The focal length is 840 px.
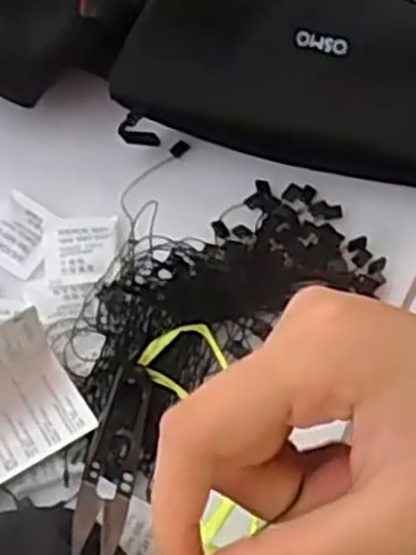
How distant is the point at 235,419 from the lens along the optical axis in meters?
0.199

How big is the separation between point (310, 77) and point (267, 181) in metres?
0.058

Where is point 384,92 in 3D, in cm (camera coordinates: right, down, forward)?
(9.1, -9.5, 44.5)

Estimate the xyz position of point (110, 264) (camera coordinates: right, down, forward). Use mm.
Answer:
(-50, -6, 428)

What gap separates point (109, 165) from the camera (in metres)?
0.465

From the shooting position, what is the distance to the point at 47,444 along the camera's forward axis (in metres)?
0.376

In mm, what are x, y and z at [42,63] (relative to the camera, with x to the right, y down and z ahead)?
(-87, -113, 446)

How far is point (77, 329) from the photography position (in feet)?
1.335

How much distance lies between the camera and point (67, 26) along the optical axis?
43.4 centimetres

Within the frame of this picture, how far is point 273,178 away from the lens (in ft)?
1.506

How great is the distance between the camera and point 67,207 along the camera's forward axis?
0.451m

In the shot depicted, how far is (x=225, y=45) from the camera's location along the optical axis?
1.420 feet

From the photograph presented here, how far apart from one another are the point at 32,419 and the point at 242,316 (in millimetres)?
113

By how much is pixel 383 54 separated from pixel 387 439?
0.293 metres

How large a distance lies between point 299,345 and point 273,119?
0.263 meters

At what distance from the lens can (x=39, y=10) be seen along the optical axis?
1.417 ft
